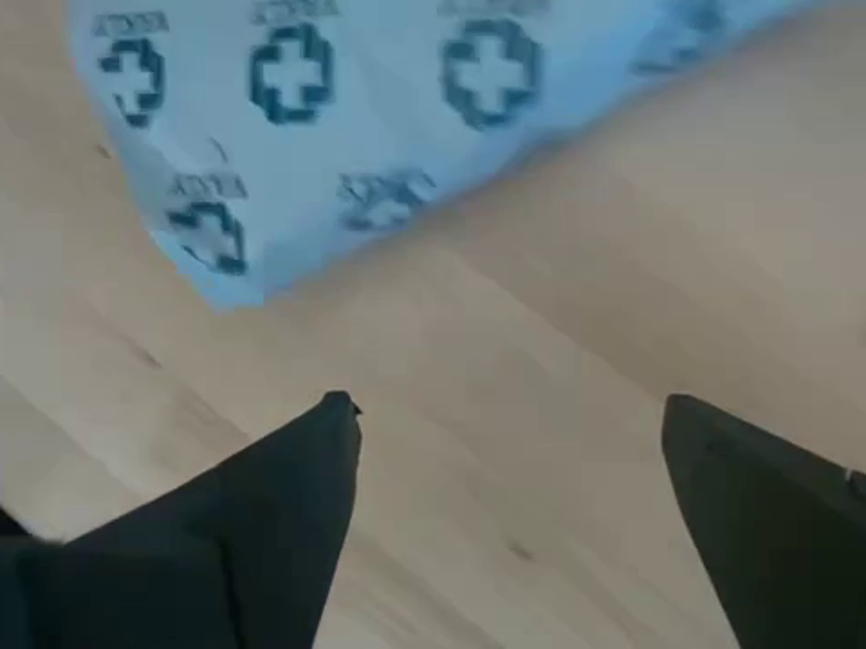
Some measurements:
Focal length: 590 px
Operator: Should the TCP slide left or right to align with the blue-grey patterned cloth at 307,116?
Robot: left
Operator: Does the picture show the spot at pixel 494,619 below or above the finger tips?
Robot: below
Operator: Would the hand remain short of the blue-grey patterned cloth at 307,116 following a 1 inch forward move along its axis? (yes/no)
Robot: yes
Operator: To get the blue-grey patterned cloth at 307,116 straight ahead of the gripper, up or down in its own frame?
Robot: up
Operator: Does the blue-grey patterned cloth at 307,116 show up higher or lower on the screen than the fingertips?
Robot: higher
